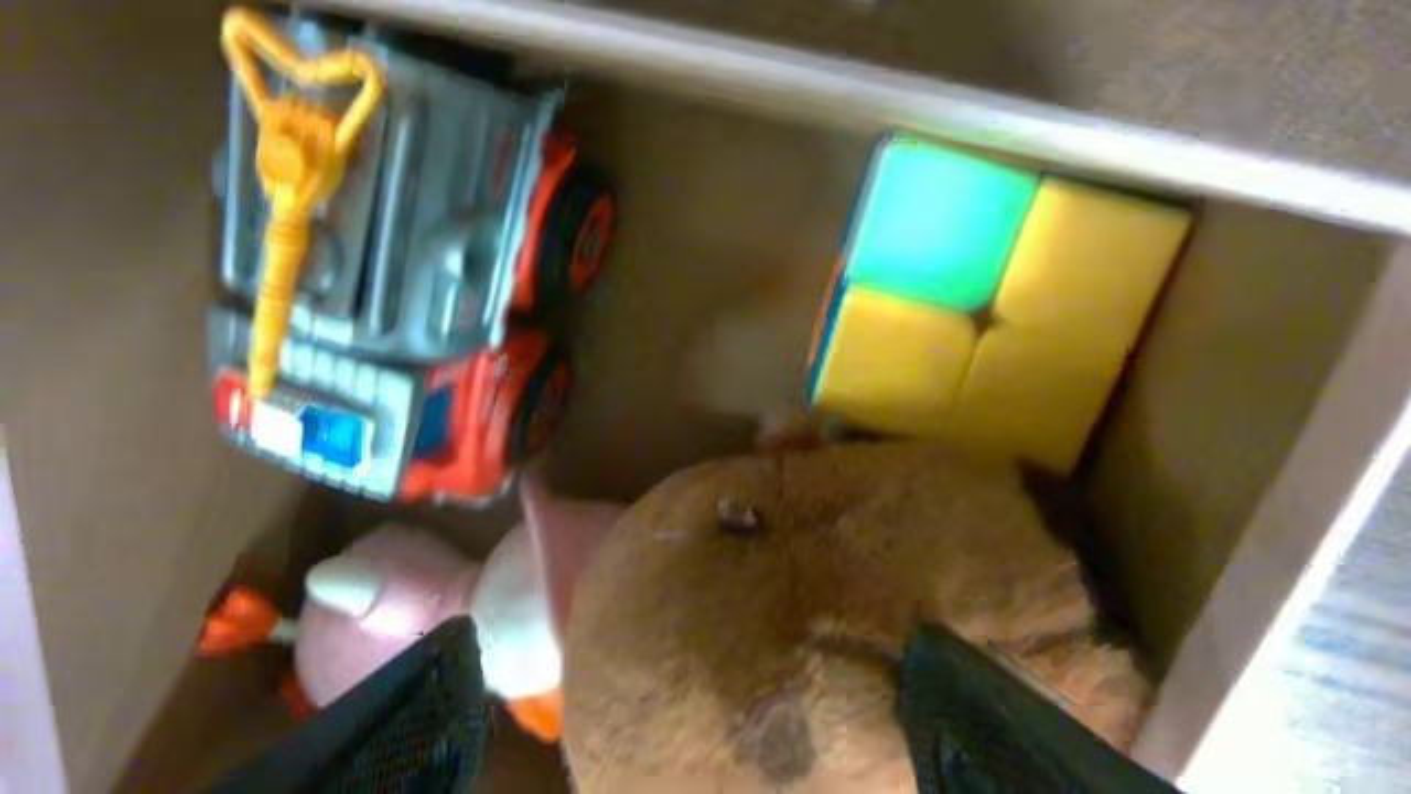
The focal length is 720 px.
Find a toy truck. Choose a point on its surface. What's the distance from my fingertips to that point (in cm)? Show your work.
Where the fingertips would meet: at (697, 657), depth ≈ 9.5 cm
Toy truck: at (419, 208), depth ≈ 11.8 cm
Forward = object depth - fingertip depth = 11.8 - 9.5 = 2.3 cm
Right of the fingertips ≈ -4.6 cm
Down from the fingertips ≈ -6.6 cm
Distance = √(forward² + right² + down²) = √(2.3² + (-4.6)² + (-6.6)²) = 8.4 cm
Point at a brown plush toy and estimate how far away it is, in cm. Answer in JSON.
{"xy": [777, 565], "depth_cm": 10.6}
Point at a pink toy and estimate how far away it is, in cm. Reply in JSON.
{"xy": [400, 583], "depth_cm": 17.7}
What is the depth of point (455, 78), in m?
0.112
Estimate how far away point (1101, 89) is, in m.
0.156
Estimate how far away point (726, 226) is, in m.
0.176
